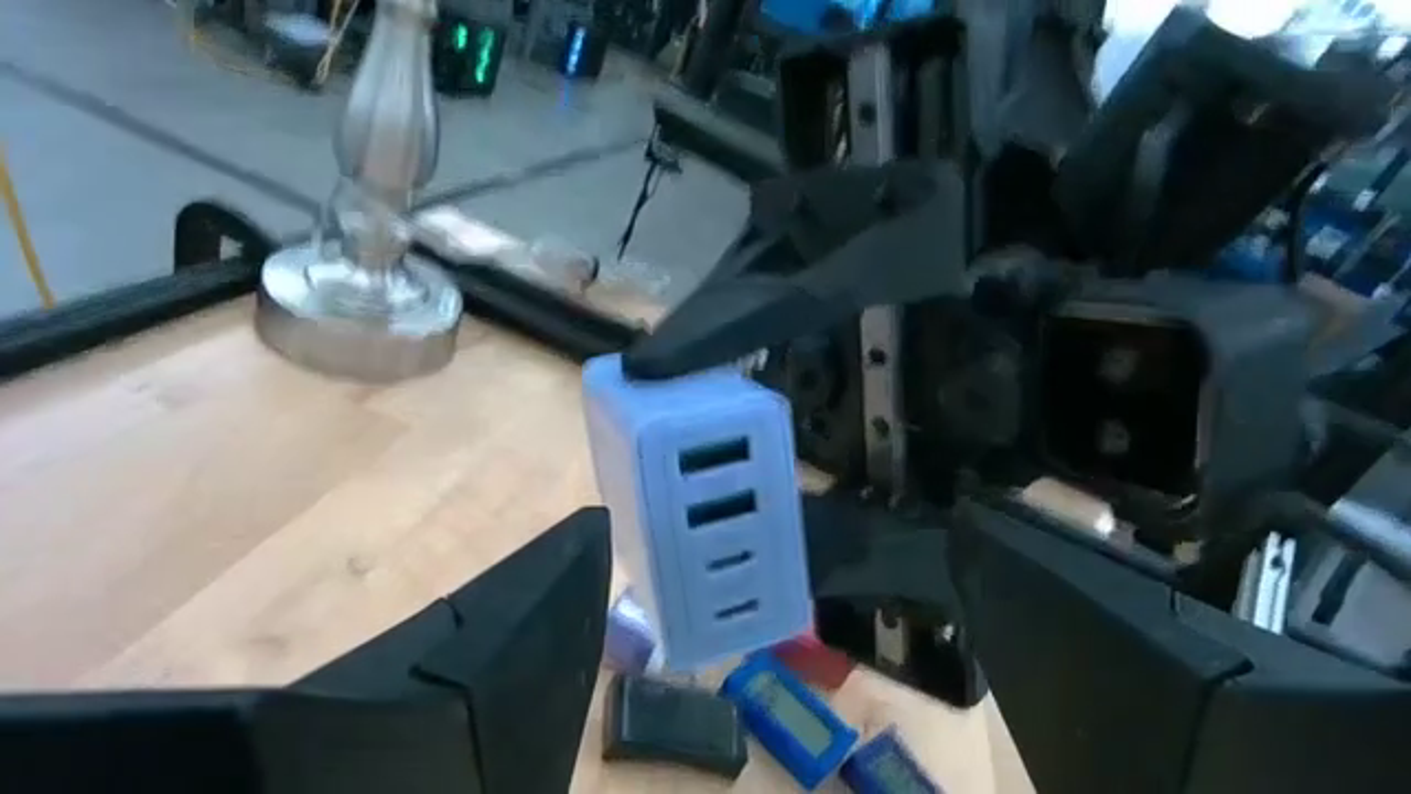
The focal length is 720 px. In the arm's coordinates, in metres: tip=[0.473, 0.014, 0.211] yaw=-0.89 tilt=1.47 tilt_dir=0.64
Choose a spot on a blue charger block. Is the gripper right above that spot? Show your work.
Blue charger block: at (688, 433)
Spot straight below the gripper: (735, 609)
Offset right in the image ≈ -0.017 m
Offset up in the image ≈ 0.009 m
Image right, in the arm's axes = (cos(yaw), sin(yaw)) = (cos(-0.89), sin(-0.89)) = (0.629, -0.777)
Image up, in the arm's axes = (-sin(yaw), cos(yaw)) = (0.777, 0.629)
Move = offset right × image right + offset up × image up = -0.017 × (0.629, -0.777) + 0.009 × (0.777, 0.629) = (-0.004, 0.019) m
Target = tip + move = (0.473, 0.014) + (-0.004, 0.019) = (0.469, 0.033) m
Distance to move = √((-0.004)² + 0.019²) = 0.019 m
Lined up (within 0.02 m)? 0.019 < 0.02, so yes
